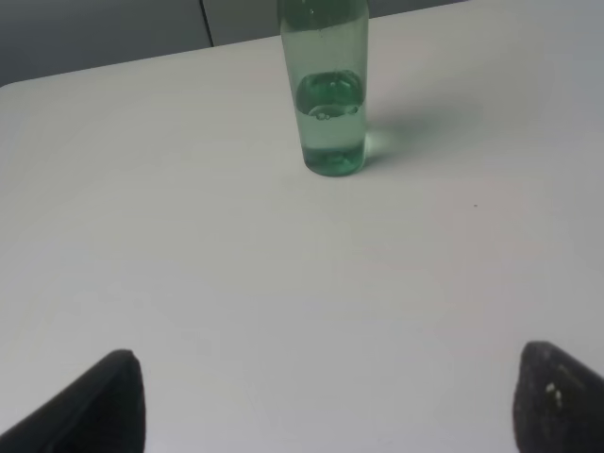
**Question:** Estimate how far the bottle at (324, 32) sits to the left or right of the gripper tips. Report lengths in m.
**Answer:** 0.010 metres right.

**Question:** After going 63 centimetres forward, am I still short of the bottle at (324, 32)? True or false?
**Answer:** False.

